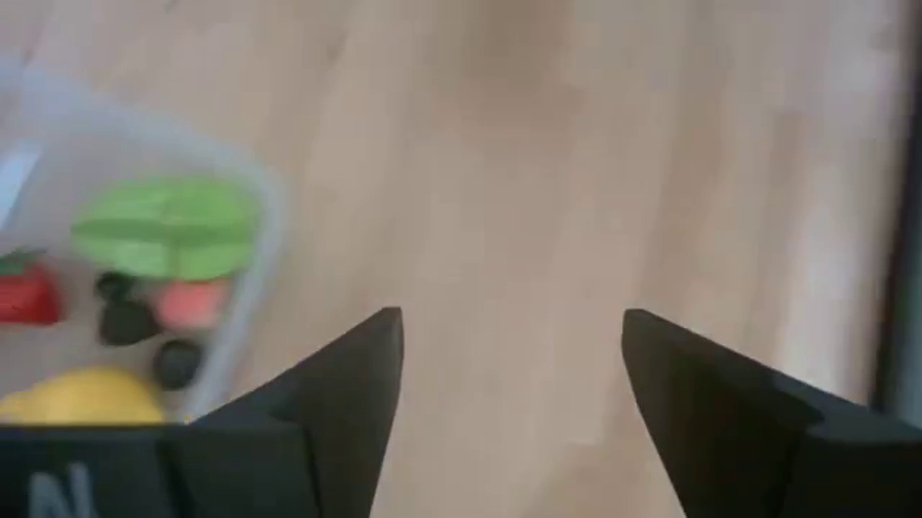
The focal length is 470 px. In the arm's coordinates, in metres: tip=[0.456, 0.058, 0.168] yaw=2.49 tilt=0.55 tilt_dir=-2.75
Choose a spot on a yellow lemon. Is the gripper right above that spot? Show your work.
Yellow lemon: pixel (97, 394)
Spot straight below the gripper: (389, 320)
Gap right in the picture ≈ -0.132 m
Gap up in the picture ≈ -0.030 m
Picture right, in the arm's axes = (cos(yaw), sin(yaw)) = (cos(2.49), sin(2.49)) = (-0.795, 0.606)
Picture up, in the arm's axes = (-sin(yaw), cos(yaw)) = (-0.606, -0.795)
Move = gap right * picture right + gap up * picture up = -0.132 * (-0.795, 0.606) + (-0.030) * (-0.606, -0.795) = (0.123, -0.056) m
Target = tip + move = (0.456, 0.058) + (0.123, -0.056) = (0.579, 0.002) m
Distance to move = sqrt(0.123^2 + (-0.056)^2) = 0.135 m
Lined up (within 0.02 m)? 0.135 >= 0.02, so no
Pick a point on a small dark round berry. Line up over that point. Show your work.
Small dark round berry: pixel (177, 360)
Spot straight below the gripper: (389, 320)
Gap right in the picture ≈ -0.104 m
Gap up in the picture ≈ -0.018 m
Picture right, in the arm's axes = (cos(yaw), sin(yaw)) = (cos(2.49), sin(2.49)) = (-0.795, 0.606)
Picture up, in the arm's axes = (-sin(yaw), cos(yaw)) = (-0.606, -0.795)
Move = gap right * picture right + gap up * picture up = -0.104 * (-0.795, 0.606) + (-0.018) * (-0.606, -0.795) = (0.094, -0.049) m
Target = tip + move = (0.456, 0.058) + (0.094, -0.049) = (0.550, 0.009) m
Distance to move = sqrt(0.094^2 + (-0.049)^2) = 0.106 m
Lined up before moving (within 0.02 m)? 0.106 >= 0.02, so no
